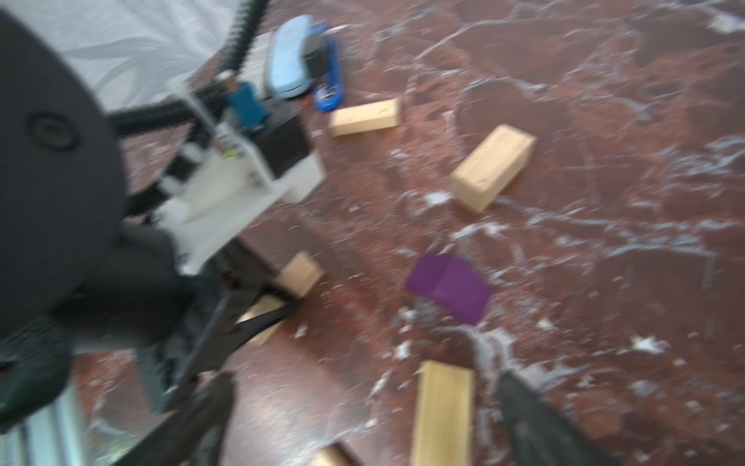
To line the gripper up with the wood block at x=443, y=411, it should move 4.9 cm right and 7.0 cm down.
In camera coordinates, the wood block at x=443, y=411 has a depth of 15.5 cm.
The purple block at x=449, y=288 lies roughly 10.0 cm from the fingertips.
